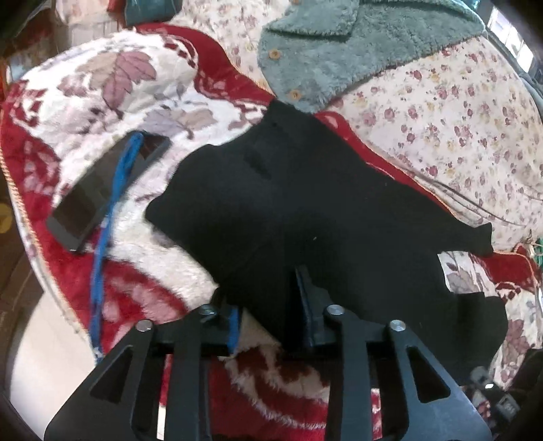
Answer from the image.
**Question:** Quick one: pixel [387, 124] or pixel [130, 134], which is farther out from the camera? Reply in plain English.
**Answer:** Pixel [387, 124] is further.

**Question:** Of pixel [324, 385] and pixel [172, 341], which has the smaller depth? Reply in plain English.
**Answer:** Pretty sure it's pixel [172, 341].

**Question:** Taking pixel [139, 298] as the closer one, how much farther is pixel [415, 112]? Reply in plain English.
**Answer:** Roughly 8.2 in.

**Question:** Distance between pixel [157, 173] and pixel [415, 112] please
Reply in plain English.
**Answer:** roughly 19.6 in

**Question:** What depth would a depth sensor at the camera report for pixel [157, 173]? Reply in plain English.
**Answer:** Close to 7.3 in.

